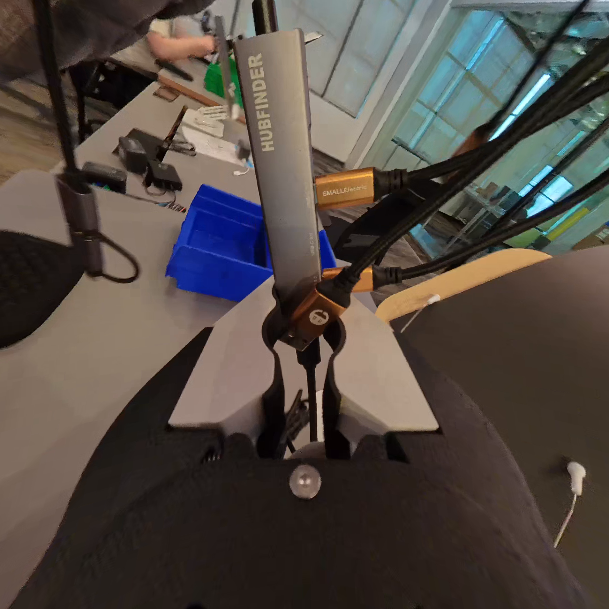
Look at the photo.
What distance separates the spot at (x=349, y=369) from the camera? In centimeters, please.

7.8

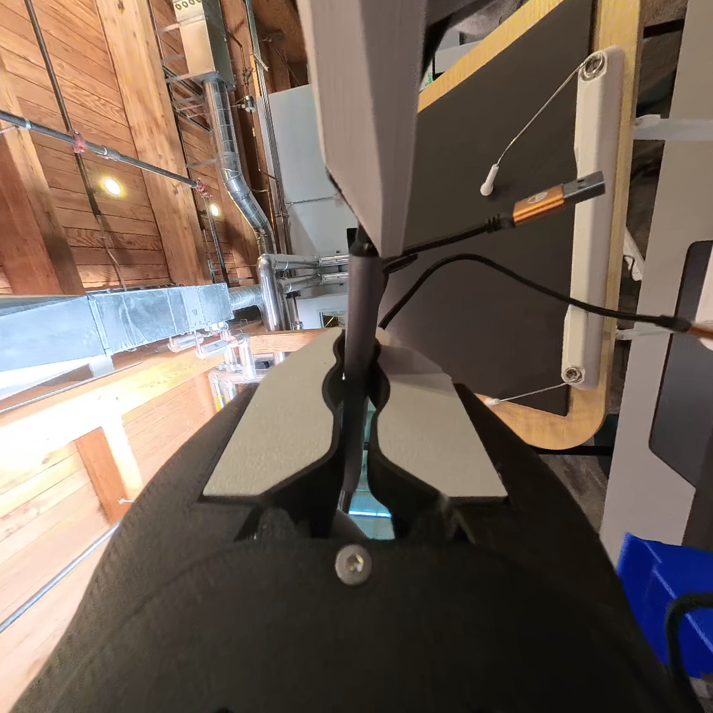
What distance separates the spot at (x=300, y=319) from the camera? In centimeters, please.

422.9

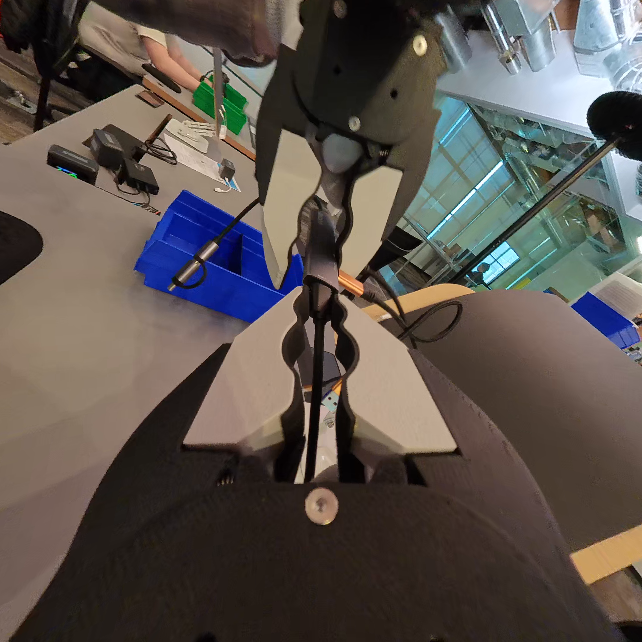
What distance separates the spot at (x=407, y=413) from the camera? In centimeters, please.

7.2

